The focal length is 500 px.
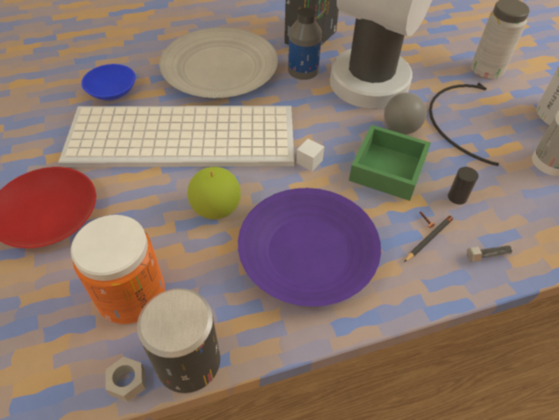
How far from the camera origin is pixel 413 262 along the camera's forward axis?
2.179 ft

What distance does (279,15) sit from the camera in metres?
1.041

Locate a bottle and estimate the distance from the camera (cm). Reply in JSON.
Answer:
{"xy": [305, 45], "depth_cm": 85.1}

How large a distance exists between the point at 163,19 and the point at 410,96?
21.77 inches

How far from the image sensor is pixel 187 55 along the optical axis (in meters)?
0.934

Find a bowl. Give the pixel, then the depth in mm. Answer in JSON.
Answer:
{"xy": [45, 206], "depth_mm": 708}

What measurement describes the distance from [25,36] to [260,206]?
0.650 m

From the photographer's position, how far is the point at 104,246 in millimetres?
535

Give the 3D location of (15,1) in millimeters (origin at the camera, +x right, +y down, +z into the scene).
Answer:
(-563, -445, 1059)

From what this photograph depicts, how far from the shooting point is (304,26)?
0.837m

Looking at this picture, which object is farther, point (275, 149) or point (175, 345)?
point (275, 149)

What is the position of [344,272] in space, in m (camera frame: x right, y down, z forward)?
(0.084, 0.081, 0.646)

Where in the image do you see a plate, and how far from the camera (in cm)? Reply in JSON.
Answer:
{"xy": [309, 247], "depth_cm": 67.2}

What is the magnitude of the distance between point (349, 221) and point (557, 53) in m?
0.618

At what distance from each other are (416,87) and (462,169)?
254 millimetres

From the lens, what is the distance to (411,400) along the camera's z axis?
1342mm

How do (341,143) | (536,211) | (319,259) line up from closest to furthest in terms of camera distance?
(319,259), (536,211), (341,143)

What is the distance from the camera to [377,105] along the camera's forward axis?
2.779ft

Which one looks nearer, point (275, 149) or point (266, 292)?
point (266, 292)

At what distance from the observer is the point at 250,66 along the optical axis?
921 millimetres
